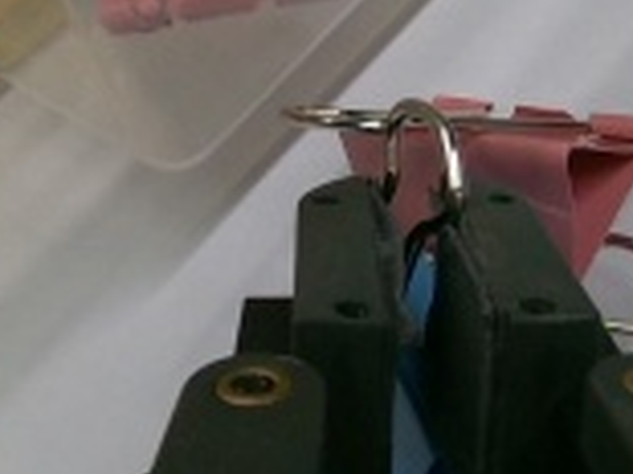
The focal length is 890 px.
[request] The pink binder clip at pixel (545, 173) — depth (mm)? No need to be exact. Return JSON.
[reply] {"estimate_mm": 107}
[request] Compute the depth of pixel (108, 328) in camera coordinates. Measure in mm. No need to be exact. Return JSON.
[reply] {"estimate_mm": 147}
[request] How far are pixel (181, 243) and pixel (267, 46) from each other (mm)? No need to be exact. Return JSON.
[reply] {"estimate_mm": 38}
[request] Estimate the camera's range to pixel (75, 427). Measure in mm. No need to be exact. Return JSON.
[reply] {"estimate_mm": 136}
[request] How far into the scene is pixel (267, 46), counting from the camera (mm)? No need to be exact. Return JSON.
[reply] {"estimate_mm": 137}
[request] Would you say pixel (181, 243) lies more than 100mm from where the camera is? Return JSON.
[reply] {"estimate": true}
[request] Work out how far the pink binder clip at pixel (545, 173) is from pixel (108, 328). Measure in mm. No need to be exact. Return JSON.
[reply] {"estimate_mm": 77}
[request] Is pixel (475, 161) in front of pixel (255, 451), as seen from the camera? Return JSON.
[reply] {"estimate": false}
